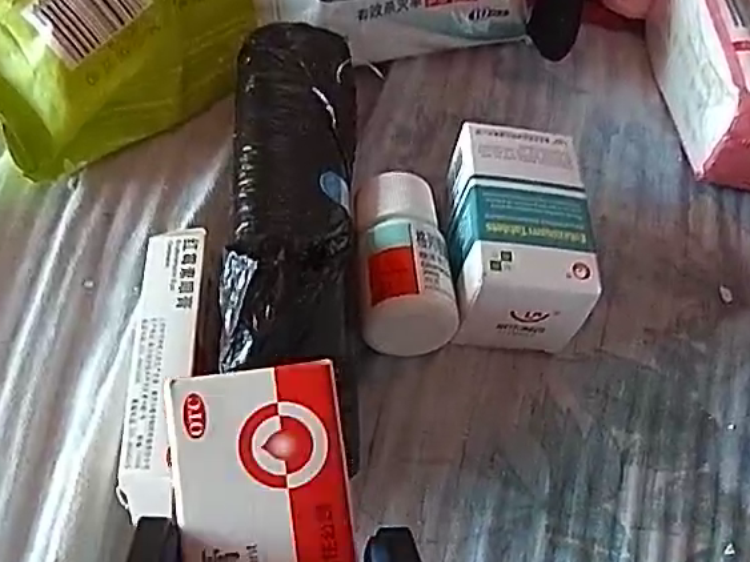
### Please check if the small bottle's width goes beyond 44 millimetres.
No

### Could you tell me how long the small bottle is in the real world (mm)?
50

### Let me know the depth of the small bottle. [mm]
201

